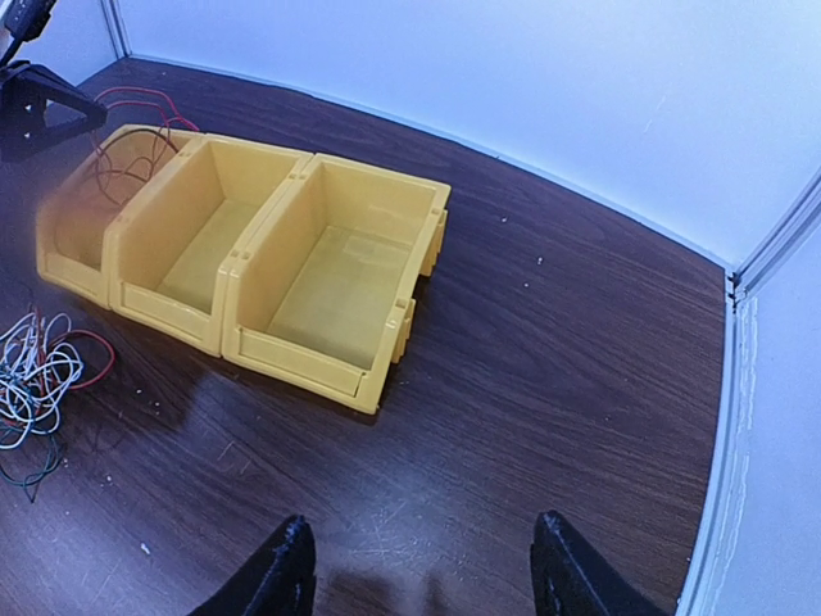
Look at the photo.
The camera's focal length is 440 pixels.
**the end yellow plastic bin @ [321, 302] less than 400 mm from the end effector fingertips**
yes

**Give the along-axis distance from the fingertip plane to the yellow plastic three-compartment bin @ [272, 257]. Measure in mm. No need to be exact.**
238 mm

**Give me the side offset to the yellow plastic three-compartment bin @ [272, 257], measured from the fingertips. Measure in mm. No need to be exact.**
110 mm to the left

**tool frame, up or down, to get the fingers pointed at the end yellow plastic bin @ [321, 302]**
down

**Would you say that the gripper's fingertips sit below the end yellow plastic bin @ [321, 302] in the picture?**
yes

